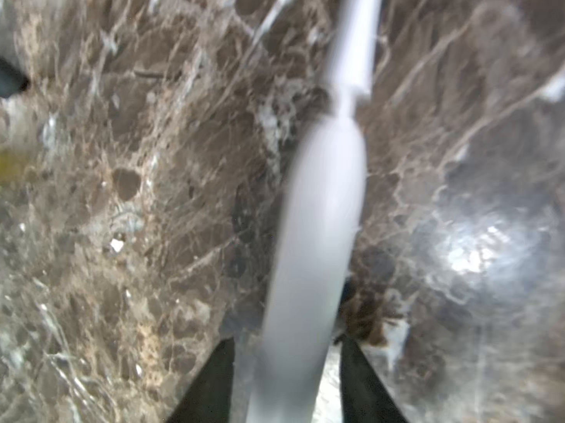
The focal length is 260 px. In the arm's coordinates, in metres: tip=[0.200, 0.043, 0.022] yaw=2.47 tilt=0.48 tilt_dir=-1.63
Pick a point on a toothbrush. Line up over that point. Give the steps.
Toothbrush: pixel (321, 217)
Where the gripper would land: (287, 346)
Error right in the picture ≈ 0.013 m
Error up in the picture ≈ 0.046 m
Picture right, in the arm's axes = (cos(yaw), sin(yaw)) = (cos(2.47), sin(2.47)) = (-0.783, 0.622)
Picture up, in the arm's axes = (-sin(yaw), cos(yaw)) = (-0.622, -0.783)
Move = error right * picture right + error up * picture up = 0.013 * (-0.783, 0.622) + 0.046 * (-0.622, -0.783) = (-0.039, -0.028) m
New position = tip + move = (0.200, 0.043) + (-0.039, -0.028) = (0.161, 0.015) m
Length of the move = sqrt((-0.039)^2 + (-0.028)^2) = 0.048 m
Lined up before moving (within 0.02 m)? 0.048 >= 0.02, so no
